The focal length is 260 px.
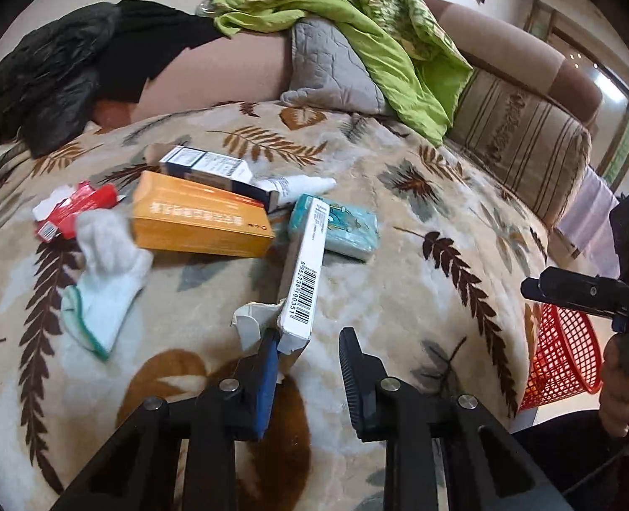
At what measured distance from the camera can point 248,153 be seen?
30.8 centimetres

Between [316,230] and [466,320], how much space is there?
6.24 inches

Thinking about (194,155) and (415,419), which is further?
(194,155)

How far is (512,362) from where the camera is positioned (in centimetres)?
18.2

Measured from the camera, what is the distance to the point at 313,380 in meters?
0.139

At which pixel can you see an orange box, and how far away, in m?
(198,220), 0.157 m

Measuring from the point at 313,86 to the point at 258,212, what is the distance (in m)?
0.453

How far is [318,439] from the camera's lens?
4.48 inches

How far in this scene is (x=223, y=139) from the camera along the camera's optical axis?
328mm

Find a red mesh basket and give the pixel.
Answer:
(564, 354)

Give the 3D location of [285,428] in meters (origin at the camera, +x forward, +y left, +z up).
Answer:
(0.115, 0.016, -0.092)

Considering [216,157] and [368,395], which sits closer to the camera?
[368,395]

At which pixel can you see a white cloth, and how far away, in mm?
(107,275), 126 mm

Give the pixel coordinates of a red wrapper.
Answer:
[72,205]

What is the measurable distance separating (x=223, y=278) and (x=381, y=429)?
14.7cm

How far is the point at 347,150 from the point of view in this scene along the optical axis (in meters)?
0.353

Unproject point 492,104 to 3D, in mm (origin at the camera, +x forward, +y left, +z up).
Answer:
(529, -524, 454)

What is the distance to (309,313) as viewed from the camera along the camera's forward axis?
114 mm

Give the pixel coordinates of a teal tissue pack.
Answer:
(341,230)

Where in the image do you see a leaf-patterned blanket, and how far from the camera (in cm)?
[395,250], 24.2 cm

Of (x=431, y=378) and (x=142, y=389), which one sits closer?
(x=142, y=389)

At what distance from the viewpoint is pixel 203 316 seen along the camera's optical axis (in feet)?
0.502

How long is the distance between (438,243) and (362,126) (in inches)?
14.04
